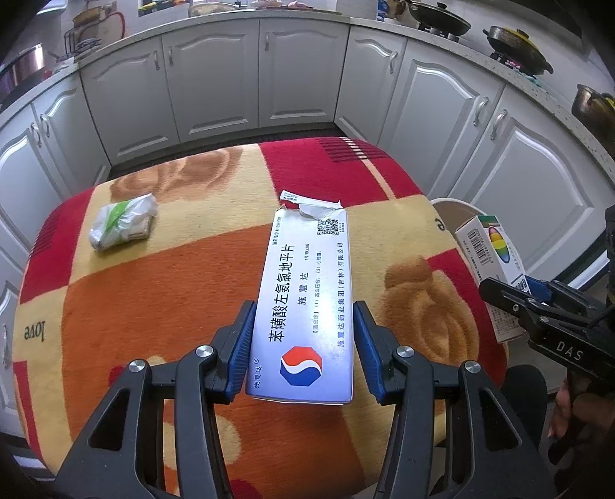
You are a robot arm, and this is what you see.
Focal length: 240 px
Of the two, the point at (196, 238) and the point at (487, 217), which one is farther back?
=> The point at (196, 238).
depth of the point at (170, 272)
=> Approx. 7.3 inches.
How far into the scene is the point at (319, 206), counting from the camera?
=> Approx. 5.5 inches.
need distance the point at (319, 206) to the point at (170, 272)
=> Approx. 5.6 inches.
